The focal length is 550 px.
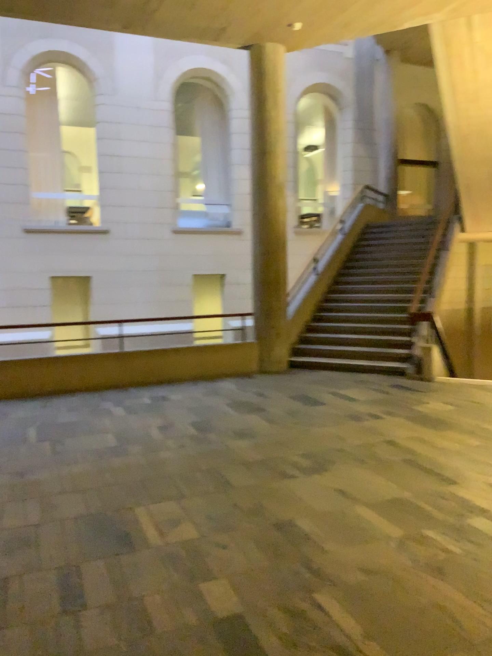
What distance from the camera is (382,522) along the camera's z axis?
132 inches

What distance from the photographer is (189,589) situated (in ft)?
8.76

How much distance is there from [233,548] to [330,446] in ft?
6.18

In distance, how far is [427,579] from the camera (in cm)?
274

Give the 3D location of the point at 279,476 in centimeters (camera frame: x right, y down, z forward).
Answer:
(26, 117, 412)

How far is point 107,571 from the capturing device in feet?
9.32

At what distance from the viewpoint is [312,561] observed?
2.91 metres

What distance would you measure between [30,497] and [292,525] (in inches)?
72.0

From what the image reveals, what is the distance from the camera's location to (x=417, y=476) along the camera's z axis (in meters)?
4.07

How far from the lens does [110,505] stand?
366 cm

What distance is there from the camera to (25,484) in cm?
403

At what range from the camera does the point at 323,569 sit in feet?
9.29

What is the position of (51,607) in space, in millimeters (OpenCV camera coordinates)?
(-901, 1332, 2551)

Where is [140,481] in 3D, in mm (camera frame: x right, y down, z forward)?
(-769, 1190, 4055)
